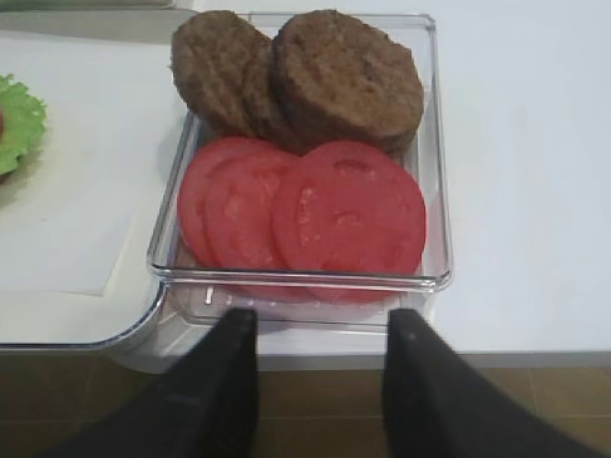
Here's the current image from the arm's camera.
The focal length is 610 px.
Which object lies further away from the lens, point (496, 206) or point (239, 370)?
[A] point (496, 206)
[B] point (239, 370)
[A] point (496, 206)
what is distance of the tabletop near (571, 134) to the camera
[A] 112.7 cm
[B] 21.6 cm
[C] 37.5 cm
[D] 65.0 cm
[C] 37.5 cm
How far into the scene is point (210, 34), counting from the camera?
[A] 18.4 cm
[B] 33.8 cm
[B] 33.8 cm
What is the depth value of point (479, 68)?
[A] 9.6 cm
[B] 25.4 cm
[C] 41.5 cm
[D] 15.6 cm
[C] 41.5 cm
Does point (484, 143) sit beyond the 49 cm mark from the camera?
[A] No
[B] Yes
[A] No
When you look at this photo, can you tell me which of the two, point (128, 451) or point (233, 256), is positioned farther away from the camera that took it?
[A] point (233, 256)
[B] point (128, 451)
[A] point (233, 256)
How far is it from point (210, 34) over to the tabletop near (571, 134)?
[A] 32.2 cm
[B] 10.9 cm
[C] 15.6 cm
[D] 22.4 cm
[D] 22.4 cm
